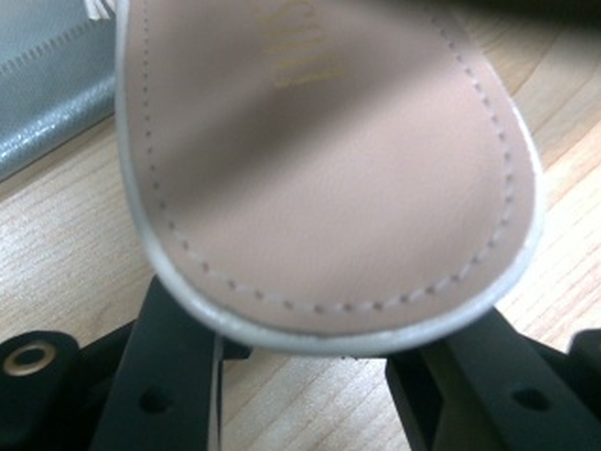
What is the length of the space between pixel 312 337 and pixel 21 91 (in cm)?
11.3

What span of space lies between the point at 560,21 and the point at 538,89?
0.027 m

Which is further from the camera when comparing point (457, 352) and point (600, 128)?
point (600, 128)

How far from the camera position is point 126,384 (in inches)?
2.15

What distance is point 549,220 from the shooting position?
13.6 cm

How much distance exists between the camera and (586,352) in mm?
68

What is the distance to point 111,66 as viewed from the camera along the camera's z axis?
0.117m

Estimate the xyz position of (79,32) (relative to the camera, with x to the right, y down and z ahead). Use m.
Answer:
(-0.068, -0.059, 0.118)

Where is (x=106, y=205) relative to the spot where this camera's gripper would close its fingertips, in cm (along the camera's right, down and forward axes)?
(-5.1, -0.1, 0.6)

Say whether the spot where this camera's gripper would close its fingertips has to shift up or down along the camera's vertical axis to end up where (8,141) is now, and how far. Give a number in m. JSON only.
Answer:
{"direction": "up", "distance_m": 0.019}

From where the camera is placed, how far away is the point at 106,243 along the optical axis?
0.113 metres

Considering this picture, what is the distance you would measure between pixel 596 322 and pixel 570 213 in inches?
1.34

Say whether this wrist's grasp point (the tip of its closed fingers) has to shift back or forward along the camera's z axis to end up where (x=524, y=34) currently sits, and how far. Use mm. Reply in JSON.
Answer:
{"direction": "forward", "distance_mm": 37}

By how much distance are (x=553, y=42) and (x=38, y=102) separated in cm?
16.7

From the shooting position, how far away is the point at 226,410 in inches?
4.39

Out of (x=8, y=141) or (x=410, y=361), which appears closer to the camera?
(x=410, y=361)

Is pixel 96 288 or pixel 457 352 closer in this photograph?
pixel 457 352

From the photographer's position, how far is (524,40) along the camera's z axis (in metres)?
0.144

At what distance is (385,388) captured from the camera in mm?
120

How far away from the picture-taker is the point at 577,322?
0.434 feet

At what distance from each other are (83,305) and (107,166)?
41 millimetres

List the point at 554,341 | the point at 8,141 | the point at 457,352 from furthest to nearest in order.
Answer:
the point at 554,341 → the point at 8,141 → the point at 457,352

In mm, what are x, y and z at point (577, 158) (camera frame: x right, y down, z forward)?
(89, -22, 140)

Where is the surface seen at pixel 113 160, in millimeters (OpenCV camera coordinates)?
(-56, -19, 116)

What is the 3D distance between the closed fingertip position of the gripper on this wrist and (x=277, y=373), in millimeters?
47

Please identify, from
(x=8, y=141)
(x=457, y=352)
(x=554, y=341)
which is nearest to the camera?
(x=457, y=352)
